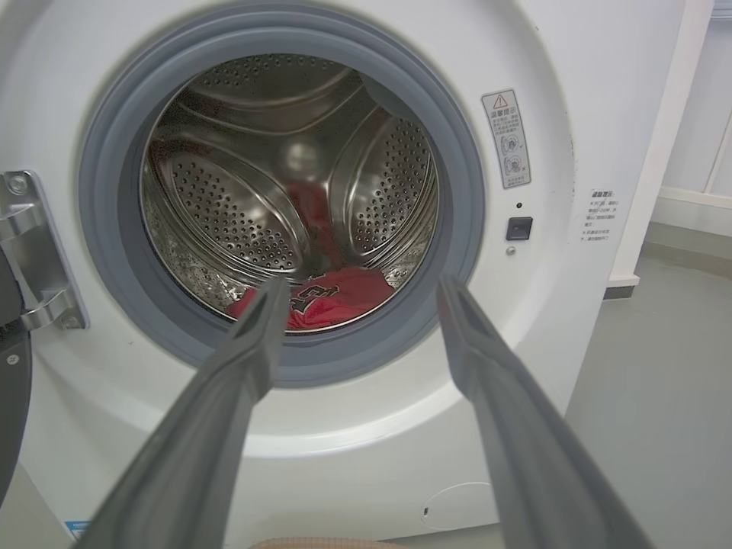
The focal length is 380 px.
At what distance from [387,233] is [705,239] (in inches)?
57.75

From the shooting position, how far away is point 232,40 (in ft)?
0.821

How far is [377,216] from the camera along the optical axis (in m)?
0.744

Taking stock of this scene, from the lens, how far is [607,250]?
346 mm

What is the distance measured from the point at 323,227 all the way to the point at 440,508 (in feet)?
1.650

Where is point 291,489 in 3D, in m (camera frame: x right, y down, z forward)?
(-0.088, 0.255, 0.446)

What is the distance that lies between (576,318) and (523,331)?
5.6 cm

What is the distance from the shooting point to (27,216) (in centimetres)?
27.6

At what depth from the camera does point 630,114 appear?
0.946ft

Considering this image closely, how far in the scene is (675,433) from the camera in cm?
70.5

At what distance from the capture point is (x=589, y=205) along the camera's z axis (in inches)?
12.64

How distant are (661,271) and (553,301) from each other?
1.304 m

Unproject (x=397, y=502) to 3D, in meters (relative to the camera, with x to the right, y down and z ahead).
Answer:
(0.040, 0.295, 0.485)

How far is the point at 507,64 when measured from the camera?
0.277 metres

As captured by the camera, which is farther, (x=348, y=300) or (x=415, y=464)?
(x=348, y=300)

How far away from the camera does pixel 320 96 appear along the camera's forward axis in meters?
0.607

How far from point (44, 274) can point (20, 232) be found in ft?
0.164

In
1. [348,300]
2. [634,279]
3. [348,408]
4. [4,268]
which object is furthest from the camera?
[634,279]

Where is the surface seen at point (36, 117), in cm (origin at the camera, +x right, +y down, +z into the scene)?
(-24.0, -11.4, 25.9)

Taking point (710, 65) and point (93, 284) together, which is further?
point (710, 65)

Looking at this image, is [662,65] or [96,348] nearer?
[662,65]

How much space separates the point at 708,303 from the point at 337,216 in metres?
1.205

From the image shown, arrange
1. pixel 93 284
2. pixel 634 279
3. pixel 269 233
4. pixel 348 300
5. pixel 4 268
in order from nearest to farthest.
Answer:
pixel 4 268
pixel 93 284
pixel 348 300
pixel 269 233
pixel 634 279
